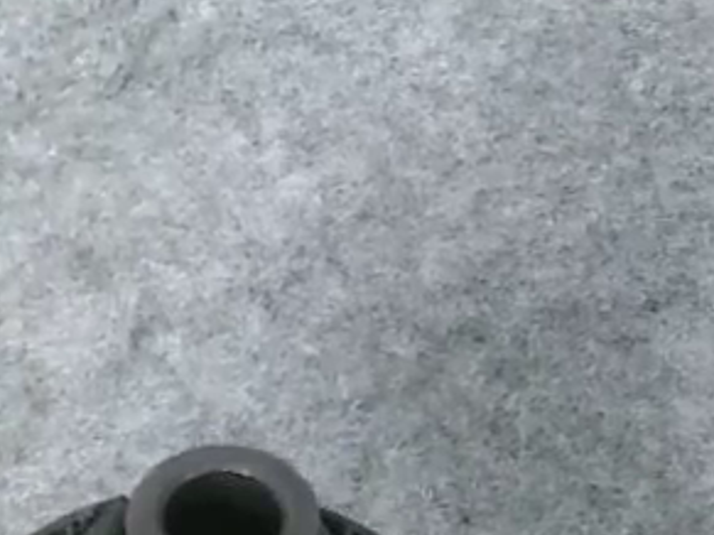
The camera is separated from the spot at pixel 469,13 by 26.4 cm.
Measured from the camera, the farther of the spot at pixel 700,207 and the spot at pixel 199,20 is the spot at pixel 199,20.
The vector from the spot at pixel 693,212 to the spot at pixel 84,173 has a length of 13.9 cm.
